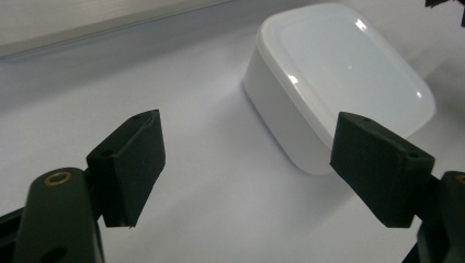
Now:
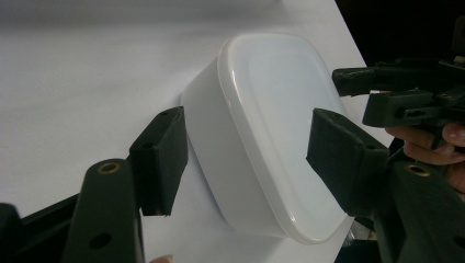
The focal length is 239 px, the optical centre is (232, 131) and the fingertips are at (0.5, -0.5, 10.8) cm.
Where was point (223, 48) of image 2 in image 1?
[258, 32]
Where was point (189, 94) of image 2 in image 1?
[247, 76]
